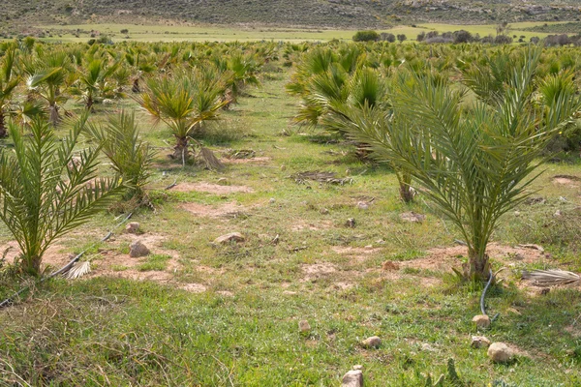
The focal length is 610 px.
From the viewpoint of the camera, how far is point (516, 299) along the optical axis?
491 centimetres

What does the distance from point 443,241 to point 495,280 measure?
4.99 feet

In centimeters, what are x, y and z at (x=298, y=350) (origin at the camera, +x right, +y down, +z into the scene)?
(6, 105, 407)

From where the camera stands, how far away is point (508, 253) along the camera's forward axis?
6.15m

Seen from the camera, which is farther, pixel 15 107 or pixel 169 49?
pixel 169 49

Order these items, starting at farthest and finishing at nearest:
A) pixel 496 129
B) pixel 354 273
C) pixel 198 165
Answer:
pixel 198 165, pixel 354 273, pixel 496 129

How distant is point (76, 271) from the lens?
548 cm

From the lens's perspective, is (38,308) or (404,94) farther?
(404,94)

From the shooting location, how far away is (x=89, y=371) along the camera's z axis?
3422 millimetres

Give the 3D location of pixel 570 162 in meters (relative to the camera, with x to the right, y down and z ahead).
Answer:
(5.07, -0.57, 10.98)

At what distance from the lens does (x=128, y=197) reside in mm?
7980

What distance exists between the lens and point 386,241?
22.0 ft

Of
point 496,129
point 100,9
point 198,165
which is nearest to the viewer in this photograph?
point 496,129

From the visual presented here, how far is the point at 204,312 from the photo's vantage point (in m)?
4.64

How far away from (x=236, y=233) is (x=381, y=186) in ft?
10.9

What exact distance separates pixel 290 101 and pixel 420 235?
13.2m

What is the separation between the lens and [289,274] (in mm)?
5746

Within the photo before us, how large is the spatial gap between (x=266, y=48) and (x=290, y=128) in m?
18.6

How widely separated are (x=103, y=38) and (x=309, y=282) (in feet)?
135

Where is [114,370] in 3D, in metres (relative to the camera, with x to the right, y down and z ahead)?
(-0.99, 1.00, 3.42)

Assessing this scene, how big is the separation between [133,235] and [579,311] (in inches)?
183

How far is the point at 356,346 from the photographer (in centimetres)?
417
